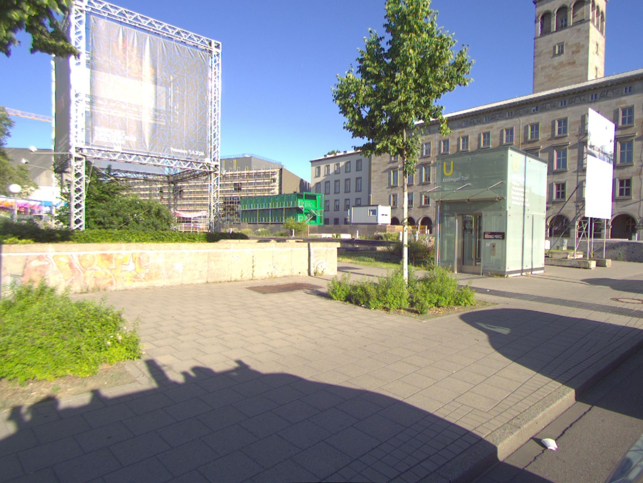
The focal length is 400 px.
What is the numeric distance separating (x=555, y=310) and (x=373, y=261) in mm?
9977

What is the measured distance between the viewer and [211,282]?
9.36 metres

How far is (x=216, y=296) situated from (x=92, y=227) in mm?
10108

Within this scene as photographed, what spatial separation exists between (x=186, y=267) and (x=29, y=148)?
8655 mm

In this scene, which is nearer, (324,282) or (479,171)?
(324,282)

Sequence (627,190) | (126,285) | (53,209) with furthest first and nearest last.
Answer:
(627,190)
(53,209)
(126,285)

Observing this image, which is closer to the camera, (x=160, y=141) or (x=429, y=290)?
(x=429, y=290)

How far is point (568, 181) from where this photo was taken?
51.2m

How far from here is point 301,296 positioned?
8027 millimetres

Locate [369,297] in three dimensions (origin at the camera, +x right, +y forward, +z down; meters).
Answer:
(0.90, 7.43, 1.00)

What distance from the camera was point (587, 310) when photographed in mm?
7423

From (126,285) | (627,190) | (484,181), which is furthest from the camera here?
(627,190)

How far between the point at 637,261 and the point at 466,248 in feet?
47.5

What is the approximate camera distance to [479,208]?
13.9 m

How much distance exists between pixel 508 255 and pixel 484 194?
84.9 inches

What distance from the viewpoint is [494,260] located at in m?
13.5

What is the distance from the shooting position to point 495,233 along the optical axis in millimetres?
13416

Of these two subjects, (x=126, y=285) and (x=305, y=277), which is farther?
(x=305, y=277)

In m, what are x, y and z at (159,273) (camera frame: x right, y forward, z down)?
(-3.54, 8.85, 0.67)

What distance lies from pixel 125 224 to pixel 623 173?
2140 inches

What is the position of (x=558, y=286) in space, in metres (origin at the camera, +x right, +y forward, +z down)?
(6.39, 10.58, 1.17)

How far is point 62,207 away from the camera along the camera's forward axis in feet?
51.7

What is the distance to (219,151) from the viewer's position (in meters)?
16.7
